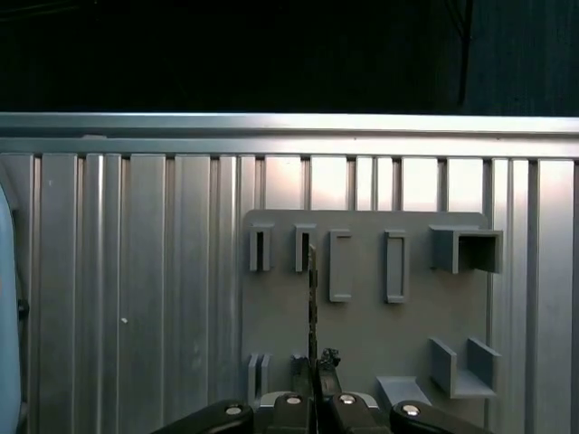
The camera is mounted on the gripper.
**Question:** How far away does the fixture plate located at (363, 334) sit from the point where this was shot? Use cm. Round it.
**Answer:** Around 30 centimeters

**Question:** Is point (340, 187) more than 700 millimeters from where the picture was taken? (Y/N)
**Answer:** N

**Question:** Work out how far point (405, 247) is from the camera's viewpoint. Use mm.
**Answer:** Around 291 millimeters

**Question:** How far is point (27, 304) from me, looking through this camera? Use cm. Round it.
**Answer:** Around 31 centimeters

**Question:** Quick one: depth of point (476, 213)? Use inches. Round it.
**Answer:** Around 12 inches

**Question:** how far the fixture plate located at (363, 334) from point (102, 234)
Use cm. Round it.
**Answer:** Around 24 centimeters

